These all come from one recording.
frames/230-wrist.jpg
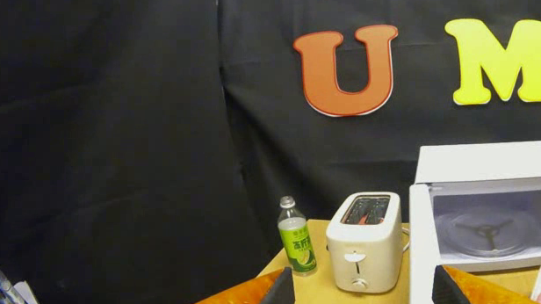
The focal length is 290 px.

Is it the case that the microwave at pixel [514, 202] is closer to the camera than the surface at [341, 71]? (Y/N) Y
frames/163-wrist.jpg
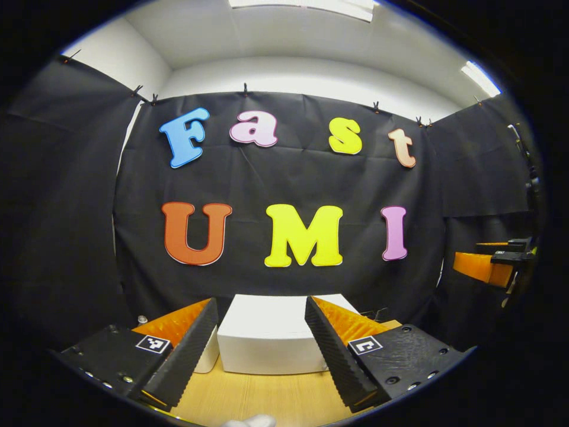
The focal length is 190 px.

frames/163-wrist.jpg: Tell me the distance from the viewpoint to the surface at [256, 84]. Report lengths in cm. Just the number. 81.4
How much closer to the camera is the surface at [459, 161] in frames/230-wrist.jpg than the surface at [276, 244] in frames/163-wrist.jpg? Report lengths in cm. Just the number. 31.8
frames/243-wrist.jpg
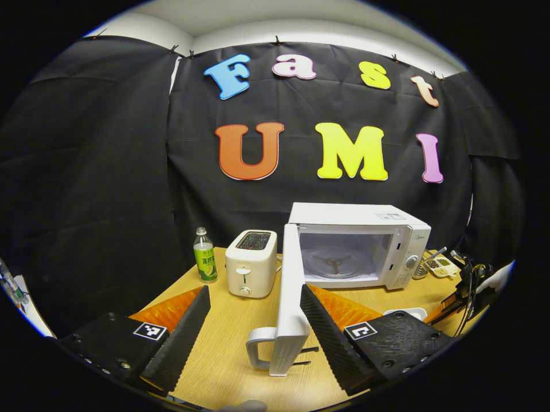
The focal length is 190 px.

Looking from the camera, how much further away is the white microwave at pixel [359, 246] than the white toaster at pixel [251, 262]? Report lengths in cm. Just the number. 21.0
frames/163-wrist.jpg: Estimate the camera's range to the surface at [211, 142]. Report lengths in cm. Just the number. 74.6
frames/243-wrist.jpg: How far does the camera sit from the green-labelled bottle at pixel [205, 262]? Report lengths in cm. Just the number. 47.4
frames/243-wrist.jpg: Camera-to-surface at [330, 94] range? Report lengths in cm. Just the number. 69.3
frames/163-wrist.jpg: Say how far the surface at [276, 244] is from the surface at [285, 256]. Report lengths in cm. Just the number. 6.8
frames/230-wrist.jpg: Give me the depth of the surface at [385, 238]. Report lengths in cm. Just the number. 40.3
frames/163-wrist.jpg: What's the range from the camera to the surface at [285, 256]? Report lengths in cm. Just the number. 75.1
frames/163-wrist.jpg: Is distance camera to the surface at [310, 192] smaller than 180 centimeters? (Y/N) Y
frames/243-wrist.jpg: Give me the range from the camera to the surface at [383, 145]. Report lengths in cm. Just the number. 71.6
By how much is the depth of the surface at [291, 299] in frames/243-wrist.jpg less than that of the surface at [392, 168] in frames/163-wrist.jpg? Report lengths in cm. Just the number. 67.5
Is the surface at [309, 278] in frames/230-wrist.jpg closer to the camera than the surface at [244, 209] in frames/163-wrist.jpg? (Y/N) Y
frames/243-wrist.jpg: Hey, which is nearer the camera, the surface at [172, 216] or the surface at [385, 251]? surface at [385, 251]
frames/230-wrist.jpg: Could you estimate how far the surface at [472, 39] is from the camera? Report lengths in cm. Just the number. 56.6
